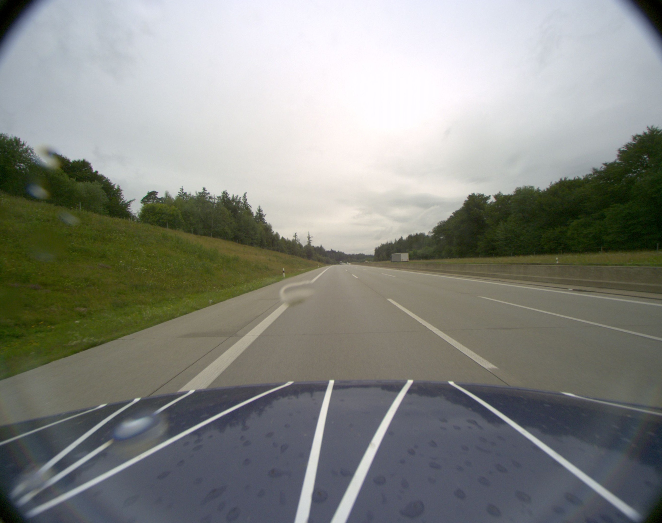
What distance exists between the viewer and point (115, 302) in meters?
9.56

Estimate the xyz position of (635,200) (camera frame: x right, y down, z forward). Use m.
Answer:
(50.26, -10.59, 38.59)

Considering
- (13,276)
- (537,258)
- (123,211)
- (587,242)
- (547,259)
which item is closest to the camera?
(13,276)

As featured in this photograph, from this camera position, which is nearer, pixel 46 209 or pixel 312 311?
pixel 312 311

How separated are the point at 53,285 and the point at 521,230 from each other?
245 ft

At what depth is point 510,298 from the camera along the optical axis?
905cm

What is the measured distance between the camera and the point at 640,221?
112 feet

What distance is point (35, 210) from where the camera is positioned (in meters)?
17.3

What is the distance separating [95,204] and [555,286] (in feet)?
187

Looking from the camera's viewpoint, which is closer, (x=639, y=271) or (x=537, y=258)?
(x=639, y=271)

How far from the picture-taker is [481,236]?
73130 millimetres

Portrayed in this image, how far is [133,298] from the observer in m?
10.6

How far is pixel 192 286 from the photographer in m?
14.8

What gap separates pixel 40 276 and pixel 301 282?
13614 millimetres

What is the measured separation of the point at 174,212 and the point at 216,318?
4359cm

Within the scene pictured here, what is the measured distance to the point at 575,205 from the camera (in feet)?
163

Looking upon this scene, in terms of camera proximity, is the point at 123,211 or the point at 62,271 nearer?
the point at 62,271

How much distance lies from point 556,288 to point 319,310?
38.4ft

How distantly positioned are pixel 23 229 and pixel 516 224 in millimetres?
77390

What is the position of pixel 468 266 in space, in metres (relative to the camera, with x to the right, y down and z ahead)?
(11.61, 0.24, 19.85)

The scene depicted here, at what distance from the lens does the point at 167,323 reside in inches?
267

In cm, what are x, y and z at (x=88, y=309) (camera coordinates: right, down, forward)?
(-884, 166, 844)

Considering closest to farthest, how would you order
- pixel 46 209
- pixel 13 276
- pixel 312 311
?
1. pixel 312 311
2. pixel 13 276
3. pixel 46 209
